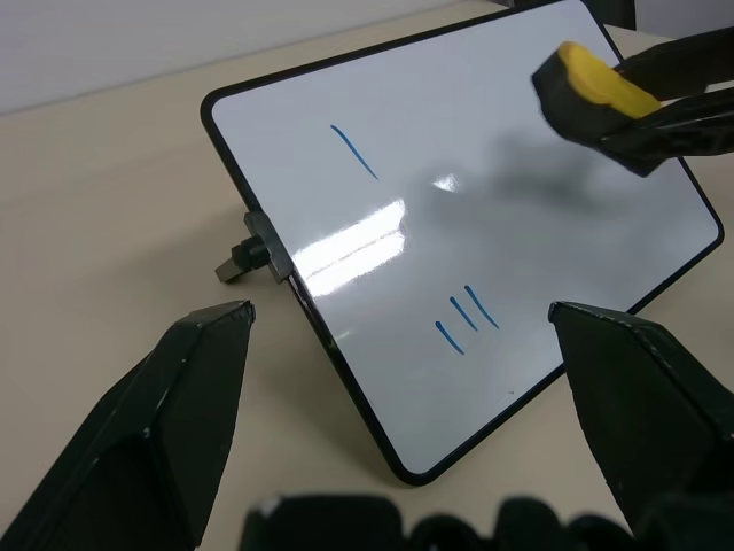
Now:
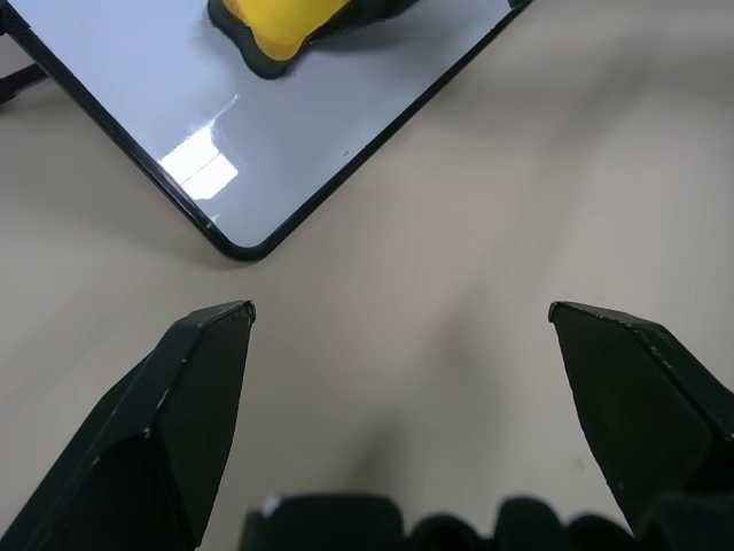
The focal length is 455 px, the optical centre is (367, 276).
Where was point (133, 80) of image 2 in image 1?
[359, 318]
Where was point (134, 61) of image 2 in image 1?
[363, 302]
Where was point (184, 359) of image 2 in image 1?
on the gripper
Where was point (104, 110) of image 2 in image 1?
[334, 341]
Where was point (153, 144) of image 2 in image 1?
[363, 371]
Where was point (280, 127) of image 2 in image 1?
[462, 365]
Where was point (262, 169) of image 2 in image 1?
[441, 401]
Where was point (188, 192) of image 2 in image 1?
[381, 416]
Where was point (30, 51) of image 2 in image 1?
[297, 292]
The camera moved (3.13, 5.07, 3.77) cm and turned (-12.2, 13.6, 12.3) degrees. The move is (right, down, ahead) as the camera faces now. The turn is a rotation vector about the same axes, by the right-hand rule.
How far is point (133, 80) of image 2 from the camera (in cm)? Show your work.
Same point in image 1: (359, 318)
Lens distortion: small
Corrected for the turn = (359, 318) rotated by (12.2, -13.6, -12.3) degrees = (248, 234)
Shift in y = 234 - 80 = 154 px
Pixels from centre = 234 - 276 = -42 px
Depth = (focal length * move down - pixels from centre * move ahead) / shift = (455 * 5.07 - (-42) * 3.77) / 154 = (2306.85 - (-158.34)) / 154 = 2465.19 / 154 = 16.0 cm
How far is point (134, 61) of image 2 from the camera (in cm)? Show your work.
Same point in image 1: (363, 302)
Lens distortion: small
Corrected for the turn = (363, 302) rotated by (12.2, -13.6, -12.3) degrees = (248, 216)
Shift in y = 216 - 61 = 155 px
Pixels from centre = 216 - 276 = -60 px
Depth = (focal length * move down - pixels from centre * move ahead) / shift = (455 * 5.07 - (-60) * 3.77) / 155 = (2306.85 - (-226.2)) / 155 = 2533.05 / 155 = 16.3 cm
